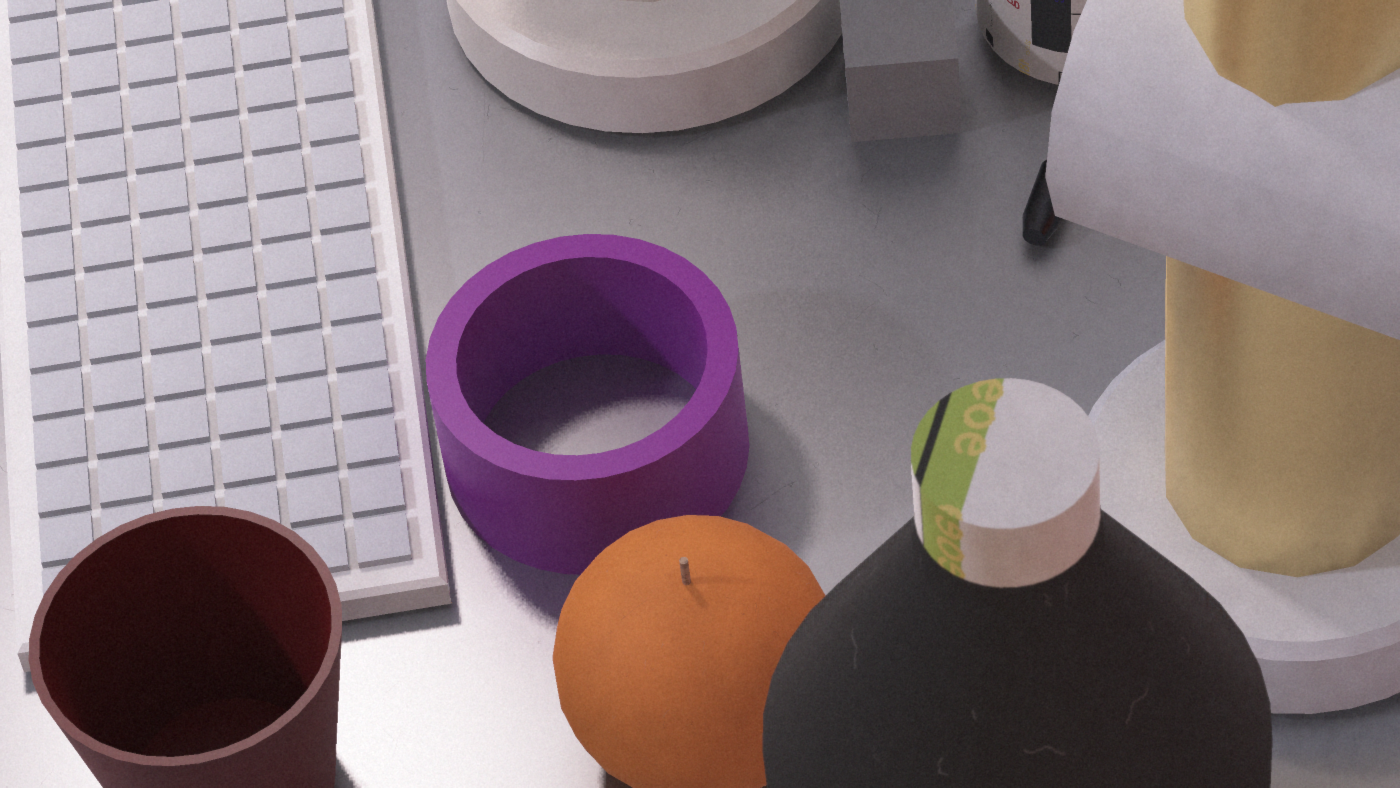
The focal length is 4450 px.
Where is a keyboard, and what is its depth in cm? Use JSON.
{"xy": [209, 288], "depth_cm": 140.5}
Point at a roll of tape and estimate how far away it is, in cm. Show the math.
Position in the image: (566, 321)
Edge pixels: (437, 432), (740, 370)
Size in pixels = sqrt((740 - 437)**2 + (432 - 370)**2) = 309 px
Real size ~ 9.2 cm
Depth = focal length * real size / size in pixels = 4450 * 9.2 / 309 = 132.5 cm
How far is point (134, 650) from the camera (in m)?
1.297
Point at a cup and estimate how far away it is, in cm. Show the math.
Position in the image: (194, 654)
Edge pixels: (29, 647), (340, 647)
Size in pixels = 340 - 29 = 311 px
Real size ~ 8.8 cm
Depth = focal length * real size / size in pixels = 4450 * 8.8 / 311 = 125.9 cm
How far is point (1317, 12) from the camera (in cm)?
111.1
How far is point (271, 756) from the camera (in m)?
1.235
